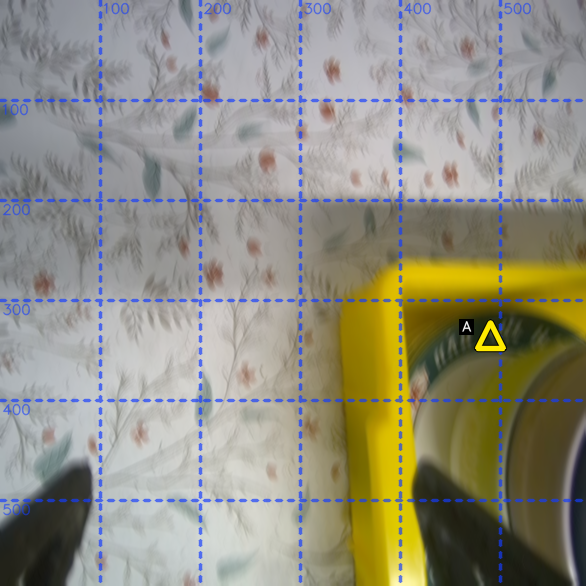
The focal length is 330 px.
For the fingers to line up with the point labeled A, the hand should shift 17.8 centimetres right.
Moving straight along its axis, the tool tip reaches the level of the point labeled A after 13.8 centimetres.
